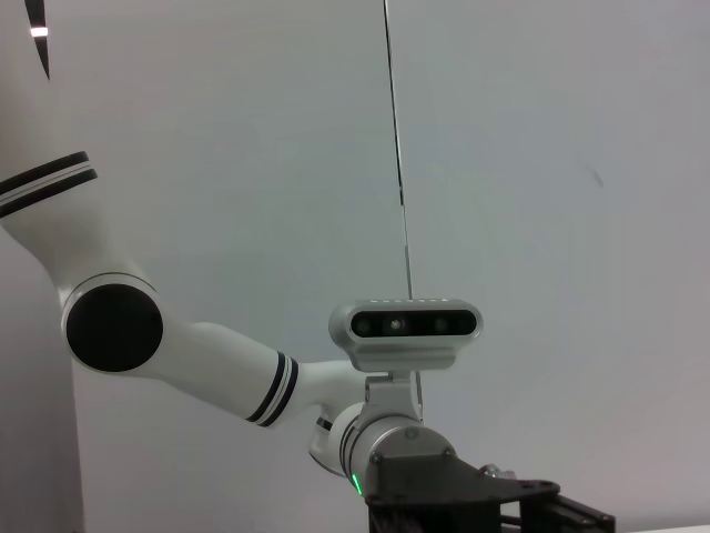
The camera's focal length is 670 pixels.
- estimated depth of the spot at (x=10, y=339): 81.2 centimeters
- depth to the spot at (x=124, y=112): 76.7 centimeters
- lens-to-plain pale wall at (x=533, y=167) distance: 78.6 centimeters
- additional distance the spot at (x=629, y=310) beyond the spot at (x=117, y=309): 33.0 centimeters
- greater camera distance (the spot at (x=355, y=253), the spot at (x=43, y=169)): the spot at (x=355, y=253)
